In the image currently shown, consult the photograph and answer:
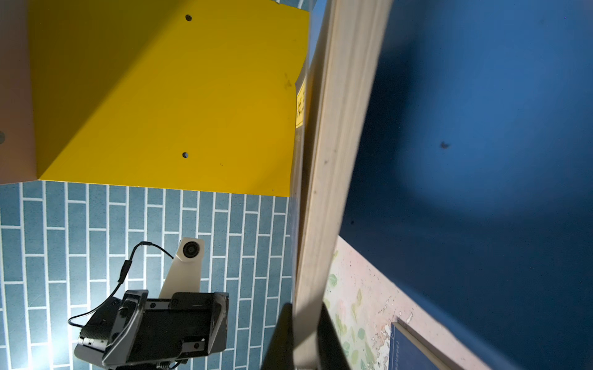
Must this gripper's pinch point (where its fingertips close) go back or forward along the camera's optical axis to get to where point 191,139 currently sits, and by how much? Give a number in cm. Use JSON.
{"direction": "forward", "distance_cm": 13.2}

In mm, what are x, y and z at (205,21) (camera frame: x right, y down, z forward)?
(-96, -163, 215)

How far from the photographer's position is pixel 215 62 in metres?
0.222

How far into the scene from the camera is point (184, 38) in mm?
213

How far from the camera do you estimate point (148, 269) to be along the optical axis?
0.548 meters

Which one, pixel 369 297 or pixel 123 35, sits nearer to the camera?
pixel 123 35

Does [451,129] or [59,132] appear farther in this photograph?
[59,132]

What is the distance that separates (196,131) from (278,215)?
411mm

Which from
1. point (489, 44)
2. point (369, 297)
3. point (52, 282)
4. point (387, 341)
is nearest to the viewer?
point (489, 44)

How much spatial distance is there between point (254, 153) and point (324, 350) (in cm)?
20.8

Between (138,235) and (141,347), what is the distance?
1.299ft

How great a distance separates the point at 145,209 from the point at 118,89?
16.32 inches

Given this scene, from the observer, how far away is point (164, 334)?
23.6 cm

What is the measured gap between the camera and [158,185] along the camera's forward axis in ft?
0.745

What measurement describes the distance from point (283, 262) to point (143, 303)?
434 mm

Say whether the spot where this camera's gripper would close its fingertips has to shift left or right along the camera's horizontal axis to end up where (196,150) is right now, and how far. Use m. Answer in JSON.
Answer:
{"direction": "left", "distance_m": 0.114}

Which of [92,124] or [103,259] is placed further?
[103,259]

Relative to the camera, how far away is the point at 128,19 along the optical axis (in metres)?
0.200

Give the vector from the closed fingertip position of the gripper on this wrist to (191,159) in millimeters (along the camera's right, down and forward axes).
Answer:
(-120, -83, 135)

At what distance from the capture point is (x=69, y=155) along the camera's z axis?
8.07 inches

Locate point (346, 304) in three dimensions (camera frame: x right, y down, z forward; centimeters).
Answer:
(9.1, 20.4, 40.5)

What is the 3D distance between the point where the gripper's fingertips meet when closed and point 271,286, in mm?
589

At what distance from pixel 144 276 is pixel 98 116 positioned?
48.8 centimetres

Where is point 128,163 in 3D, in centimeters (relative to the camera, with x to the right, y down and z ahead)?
(-17.8, -2.7, 21.8)

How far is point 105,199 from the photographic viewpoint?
0.510 metres

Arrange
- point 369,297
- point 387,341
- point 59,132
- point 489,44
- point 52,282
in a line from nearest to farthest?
point 489,44, point 59,132, point 387,341, point 369,297, point 52,282

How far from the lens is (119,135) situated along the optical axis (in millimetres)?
212
